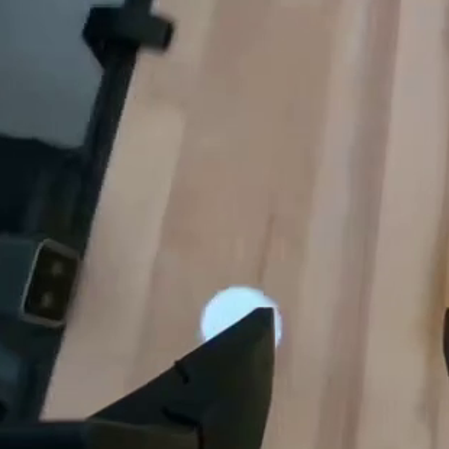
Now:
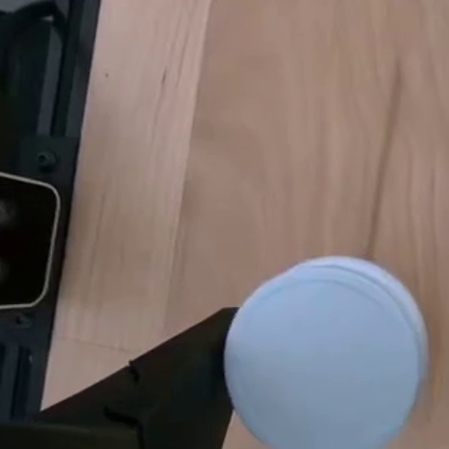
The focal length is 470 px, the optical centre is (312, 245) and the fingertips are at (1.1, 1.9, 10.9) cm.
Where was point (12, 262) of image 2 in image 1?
[55, 297]
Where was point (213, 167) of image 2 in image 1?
[171, 259]
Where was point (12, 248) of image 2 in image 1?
[57, 289]
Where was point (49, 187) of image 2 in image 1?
[76, 258]
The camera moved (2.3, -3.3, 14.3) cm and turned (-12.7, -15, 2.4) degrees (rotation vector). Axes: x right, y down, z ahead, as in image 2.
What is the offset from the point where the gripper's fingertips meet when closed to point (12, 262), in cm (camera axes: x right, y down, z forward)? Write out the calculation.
Match in image 1: (55, 297)
Lens distortion: small
With the camera's turn undone = (55, 297) rotated by (12.7, 15, -2.4) degrees = (198, 199)
Disparity in x = 198 − 12 = 186 px
Pixels from centre = 198 − 312 = -114 px
Depth = (focal length × move right − pixels from centre × move ahead) / disparity = (470 × 2.3 − (-114) × 14.3) / 186 = (1081 − (-1630.2)) / 186 = 2711.2 / 186 = 14.6 cm
Right of the camera = (x − centre x) × depth / focal length = (12 − 312) × 14.6 / 470 = -9.3 cm
Down from the camera = (y − centre y) × depth / focal length = (262 − 245) × 14.6 / 470 = 0.5 cm
Offset = (right, down, depth) − fingertips = (-9.3, 0.5, 14.6) − (1.1, 1.9, 10.9) = (-10.4, -1.4, 3.7) cm
Is that point where the fingertips would close? no
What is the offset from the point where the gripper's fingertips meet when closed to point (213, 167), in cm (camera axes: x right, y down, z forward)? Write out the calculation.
Match in image 1: (171, 259)
Lens distortion: small
With the camera's turn undone = (171, 259) rotated by (12.7, 15, -2.4) degrees = (296, 158)
Disparity in x = 296 − 213 = 83 px
Pixels from centre = 296 − 312 = -16 px
Depth = (focal length × move right − pixels from centre × move ahead) / disparity = (470 × 2.3 − (-16) × 14.3) / 83 = (1081 − (-228.8)) / 83 = 1309.8 / 83 = 15.8 cm
Right of the camera = (x − centre x) × depth / focal length = (213 − 312) × 15.8 / 470 = -3.3 cm
Down from the camera = (y − centre y) × depth / focal length = (167 − 245) × 15.8 / 470 = -2.6 cm
Offset = (right, down, depth) − fingertips = (-3.3, -2.6, 15.8) − (1.1, 1.9, 10.9) = (-4.4, -4.5, 4.9) cm
Is that point where the fingertips would close? no
